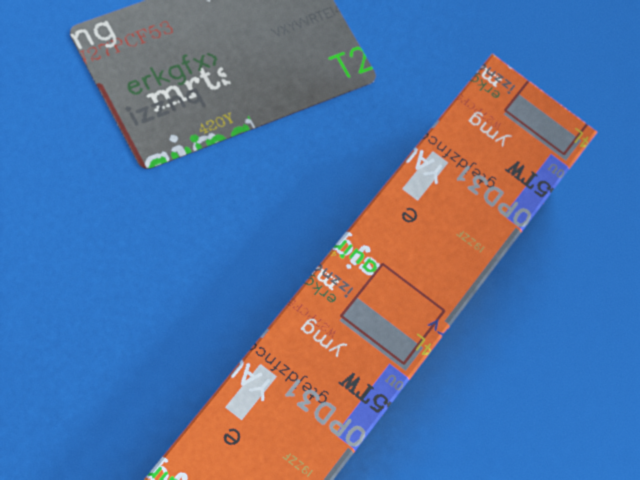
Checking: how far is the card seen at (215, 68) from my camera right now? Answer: That's 63.3cm.
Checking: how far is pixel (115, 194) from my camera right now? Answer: That's 60.8cm.
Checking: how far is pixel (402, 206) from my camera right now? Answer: That's 57.9cm.
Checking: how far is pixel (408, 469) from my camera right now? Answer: That's 59.3cm.
